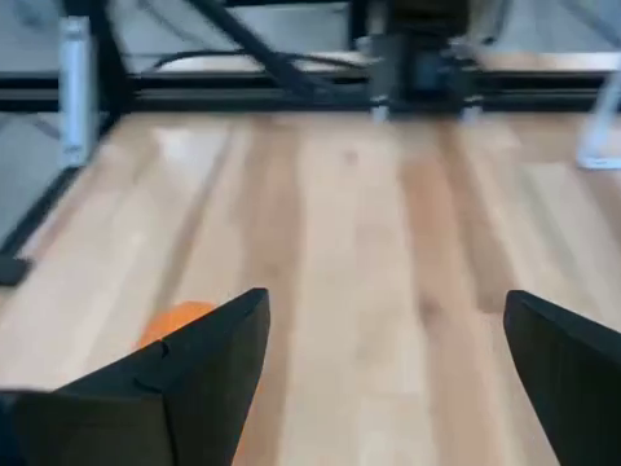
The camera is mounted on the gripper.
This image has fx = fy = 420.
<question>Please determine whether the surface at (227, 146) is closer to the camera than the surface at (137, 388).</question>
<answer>No</answer>
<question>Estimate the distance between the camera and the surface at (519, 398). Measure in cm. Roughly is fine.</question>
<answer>24</answer>
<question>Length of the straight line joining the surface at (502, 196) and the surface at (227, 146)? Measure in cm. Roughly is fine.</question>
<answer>28</answer>
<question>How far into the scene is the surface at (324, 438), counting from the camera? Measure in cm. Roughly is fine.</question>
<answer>24</answer>
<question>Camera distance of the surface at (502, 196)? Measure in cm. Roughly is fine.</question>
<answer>37</answer>
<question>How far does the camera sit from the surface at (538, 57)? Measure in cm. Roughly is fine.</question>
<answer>57</answer>
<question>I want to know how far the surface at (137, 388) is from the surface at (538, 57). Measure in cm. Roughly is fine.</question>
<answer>67</answer>
